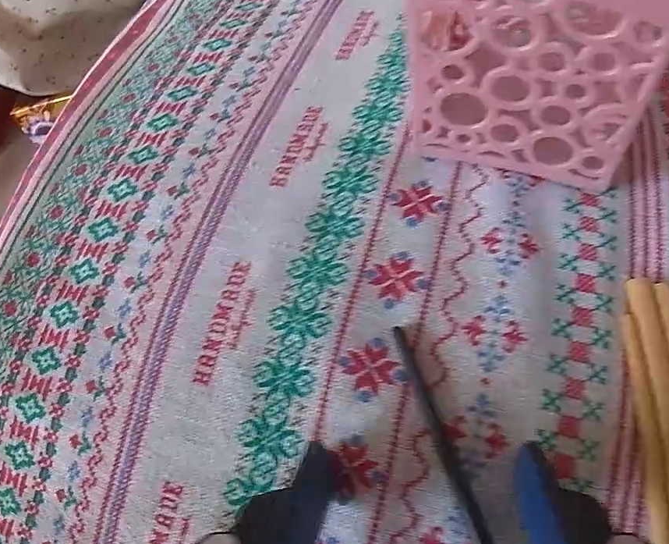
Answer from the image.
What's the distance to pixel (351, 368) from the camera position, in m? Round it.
0.15 metres

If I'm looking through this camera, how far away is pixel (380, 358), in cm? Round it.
14 centimetres

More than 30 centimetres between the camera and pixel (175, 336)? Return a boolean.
false

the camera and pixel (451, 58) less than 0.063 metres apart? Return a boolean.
false

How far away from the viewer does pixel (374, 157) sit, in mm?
181 millimetres

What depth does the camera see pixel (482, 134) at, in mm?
158 millimetres

